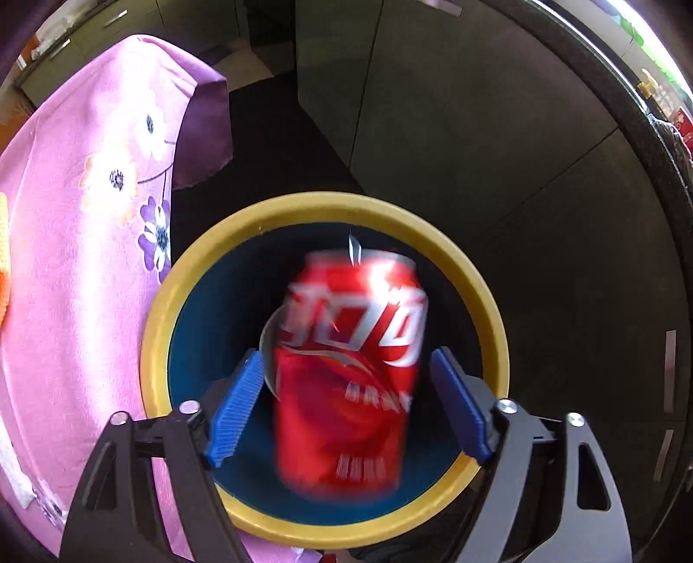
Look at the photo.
Tell me whether point x=393, y=89 is closer to the camera than the yellow-rimmed bin at x=472, y=286. Write 1 for yes and 0 for no.

0

Distance from camera: which is greater, point x=270, y=224 or point x=302, y=118?

point x=302, y=118

Which is farther away in this picture, point x=136, y=171 or point x=506, y=247?

point x=506, y=247

What margin of depth does point x=351, y=148 have over point x=443, y=423? Answer in millimetres.

543

